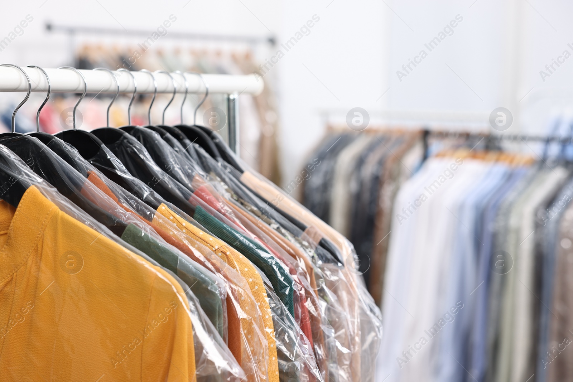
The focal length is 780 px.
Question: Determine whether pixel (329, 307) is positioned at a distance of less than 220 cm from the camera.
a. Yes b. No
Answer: a

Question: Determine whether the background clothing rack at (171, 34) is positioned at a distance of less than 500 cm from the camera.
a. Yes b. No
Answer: a

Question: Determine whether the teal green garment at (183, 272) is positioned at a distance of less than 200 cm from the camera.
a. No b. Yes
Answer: b

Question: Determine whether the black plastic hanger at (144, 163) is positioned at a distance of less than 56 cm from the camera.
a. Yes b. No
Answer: b

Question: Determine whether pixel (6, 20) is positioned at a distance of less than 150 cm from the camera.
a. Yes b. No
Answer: b

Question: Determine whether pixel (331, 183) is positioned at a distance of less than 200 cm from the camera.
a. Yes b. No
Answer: b

